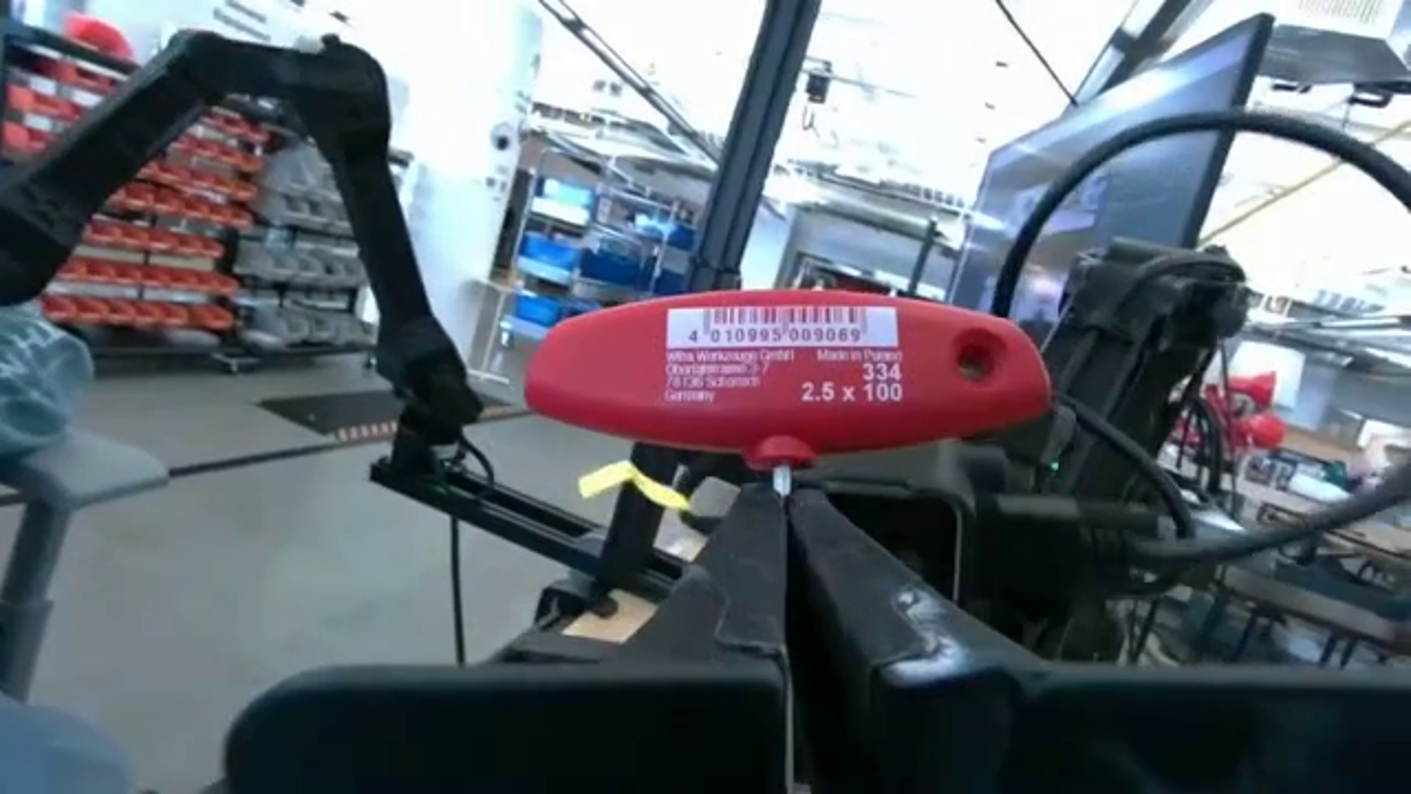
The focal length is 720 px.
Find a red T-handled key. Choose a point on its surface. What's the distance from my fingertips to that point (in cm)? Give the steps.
Where the fingertips would meet: at (785, 524), depth ≈ 10.9 cm
Red T-handled key: at (770, 369), depth ≈ 11.2 cm
Forward = object depth - fingertip depth = 11.2 - 10.9 = 0.3 cm
Right of the fingertips ≈ -0.2 cm
Down from the fingertips ≈ -2.4 cm
Distance = √(forward² + right² + down²) = √(0.3² + (-0.2)² + (-2.4)²) = 2.4 cm
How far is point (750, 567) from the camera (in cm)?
7.7
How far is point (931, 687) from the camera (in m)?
0.05
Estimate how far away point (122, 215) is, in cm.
283.4
